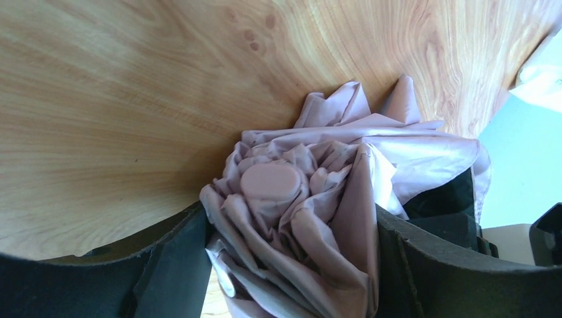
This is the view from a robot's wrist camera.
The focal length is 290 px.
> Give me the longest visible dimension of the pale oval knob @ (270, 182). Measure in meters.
0.024 m
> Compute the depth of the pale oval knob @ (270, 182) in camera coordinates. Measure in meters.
0.113 m
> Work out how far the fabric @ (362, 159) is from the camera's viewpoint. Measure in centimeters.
12.0 cm
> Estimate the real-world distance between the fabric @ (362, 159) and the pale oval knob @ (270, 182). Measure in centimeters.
4.0 cm
